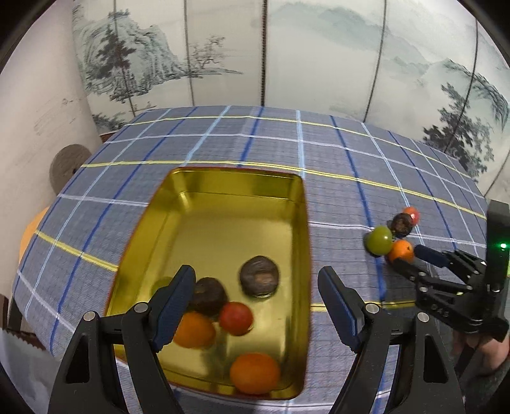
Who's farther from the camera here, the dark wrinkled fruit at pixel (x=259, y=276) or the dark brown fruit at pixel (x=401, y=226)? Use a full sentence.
Seen from the camera, of the dark wrinkled fruit at pixel (x=259, y=276) and the dark brown fruit at pixel (x=401, y=226) the further one is the dark brown fruit.

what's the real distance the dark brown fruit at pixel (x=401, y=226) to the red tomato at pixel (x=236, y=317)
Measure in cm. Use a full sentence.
The real-world distance between the dark brown fruit at pixel (x=401, y=226) and the red tomato at pixel (x=236, y=317) is approximately 24.5 cm.

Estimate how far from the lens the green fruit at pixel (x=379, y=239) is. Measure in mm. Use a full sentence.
Measured from the camera, the green fruit at pixel (x=379, y=239) is 198 mm away.

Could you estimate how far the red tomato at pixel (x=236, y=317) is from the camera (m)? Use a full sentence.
In camera coordinates, the red tomato at pixel (x=236, y=317) has a depth of 0.150 m.

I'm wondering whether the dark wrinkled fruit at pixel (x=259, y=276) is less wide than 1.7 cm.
No.

